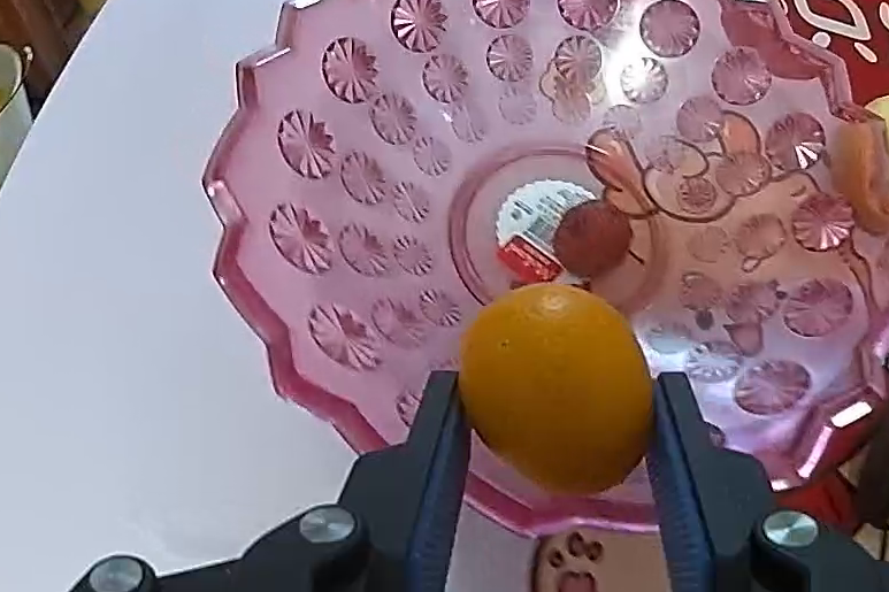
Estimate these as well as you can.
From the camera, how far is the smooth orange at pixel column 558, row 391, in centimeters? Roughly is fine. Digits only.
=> 10
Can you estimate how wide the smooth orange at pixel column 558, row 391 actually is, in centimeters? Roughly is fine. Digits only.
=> 3
